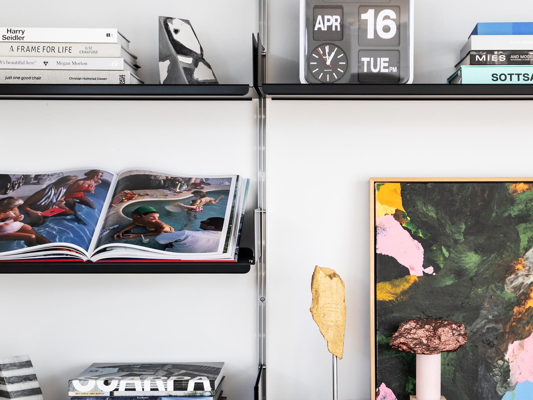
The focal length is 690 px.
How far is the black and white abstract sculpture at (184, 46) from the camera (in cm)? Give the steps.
Endpoints: (186, 19), (186, 84)
Actual span ≈ 14.1 cm
Span in pixels = 84 − 19 = 65 px
Distance from the camera = focal length × actual span / span in pixels = 690 × 14.1 / 65 = 149.7 cm
